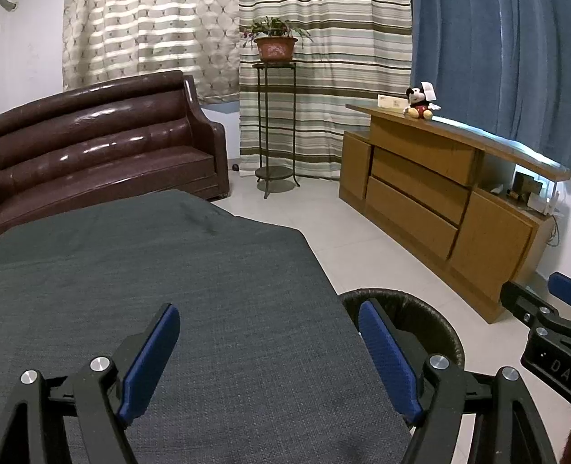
- What is the depth value of the surface at (x=216, y=147)? Report lengths in cm.
- 168.3 cm
- Estimate depth: the grey cloth at (x=129, y=293). Report lengths in cm.
- 28.1 cm
- Which sits in front relative to the camera, the surface at (x=271, y=134) or the surface at (x=251, y=272)?
- the surface at (x=251, y=272)
- please estimate depth for the surface at (x=92, y=374)
Report lengths in cm.
- 5.8 cm
